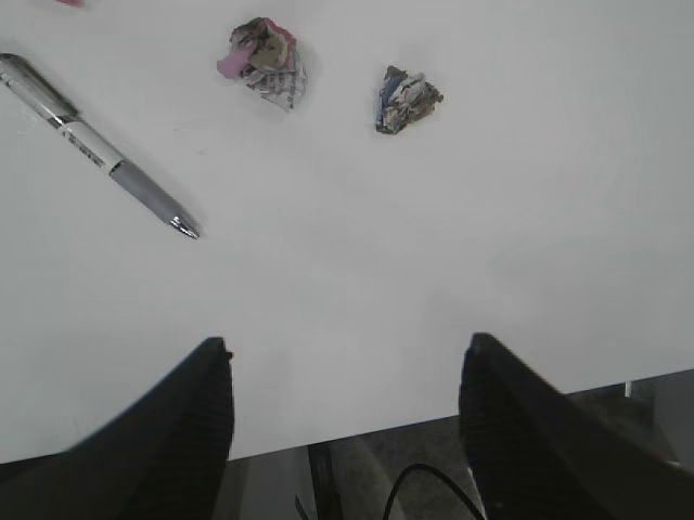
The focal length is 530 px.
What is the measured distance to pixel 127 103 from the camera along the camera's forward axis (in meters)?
0.287

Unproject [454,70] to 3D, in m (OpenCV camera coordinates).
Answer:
(0.058, -0.094, 0.296)

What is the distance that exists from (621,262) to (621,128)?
0.256 ft

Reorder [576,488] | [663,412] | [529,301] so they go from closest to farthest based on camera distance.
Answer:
1. [576,488]
2. [529,301]
3. [663,412]

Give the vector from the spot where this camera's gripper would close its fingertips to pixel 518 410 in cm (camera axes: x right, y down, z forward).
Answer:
(2.9, 0.2, -3.5)

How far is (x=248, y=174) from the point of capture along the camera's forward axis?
0.296 meters

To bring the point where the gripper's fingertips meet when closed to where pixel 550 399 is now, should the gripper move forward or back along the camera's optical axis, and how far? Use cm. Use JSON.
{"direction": "back", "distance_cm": 3.3}

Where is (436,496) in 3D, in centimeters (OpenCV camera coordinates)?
(19.2, 56.6, 117.9)

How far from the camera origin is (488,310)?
315 mm

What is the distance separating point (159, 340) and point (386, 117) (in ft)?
0.582

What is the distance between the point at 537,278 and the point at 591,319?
1.66 inches

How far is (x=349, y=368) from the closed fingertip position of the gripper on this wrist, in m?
0.199

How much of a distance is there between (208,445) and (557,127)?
270 mm

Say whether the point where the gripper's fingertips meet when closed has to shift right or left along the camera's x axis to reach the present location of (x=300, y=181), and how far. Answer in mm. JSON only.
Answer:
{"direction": "left", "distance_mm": 26}

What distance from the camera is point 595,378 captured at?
325mm

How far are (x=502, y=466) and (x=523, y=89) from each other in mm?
250

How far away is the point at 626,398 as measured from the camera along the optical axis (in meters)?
1.170

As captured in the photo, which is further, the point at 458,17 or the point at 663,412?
the point at 663,412

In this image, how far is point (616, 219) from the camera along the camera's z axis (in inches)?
12.32

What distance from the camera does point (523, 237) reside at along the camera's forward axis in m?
0.311

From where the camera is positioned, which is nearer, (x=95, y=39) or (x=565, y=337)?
(x=95, y=39)

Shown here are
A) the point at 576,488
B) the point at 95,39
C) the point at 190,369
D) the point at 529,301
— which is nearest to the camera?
the point at 576,488

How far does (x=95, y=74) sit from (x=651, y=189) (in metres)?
0.316

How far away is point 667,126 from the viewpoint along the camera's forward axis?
0.308 meters

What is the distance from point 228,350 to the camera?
1.007ft

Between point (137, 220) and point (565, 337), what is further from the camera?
point (565, 337)

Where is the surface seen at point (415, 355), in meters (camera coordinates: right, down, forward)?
(0.039, 0.069, 0.315)
